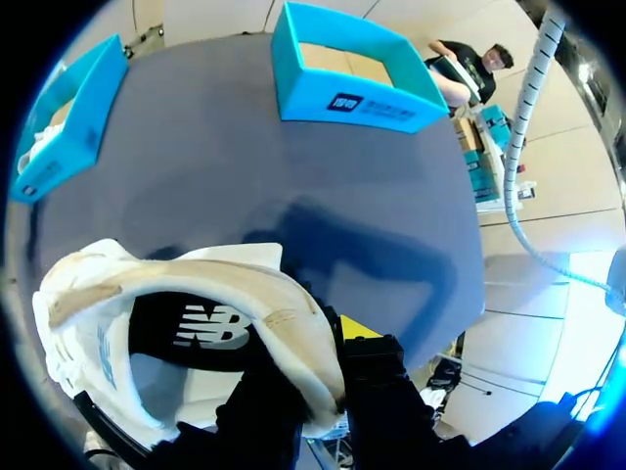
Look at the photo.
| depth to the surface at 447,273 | 510 millimeters |
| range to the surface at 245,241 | 311 millimeters |
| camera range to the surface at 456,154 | 585 millimeters |
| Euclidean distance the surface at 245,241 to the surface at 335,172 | 209 millimeters |
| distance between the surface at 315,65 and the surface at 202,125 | 313 millimeters |
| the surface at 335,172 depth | 382 millimeters |
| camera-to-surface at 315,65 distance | 371 millimeters |
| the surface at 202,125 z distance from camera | 281 millimeters |
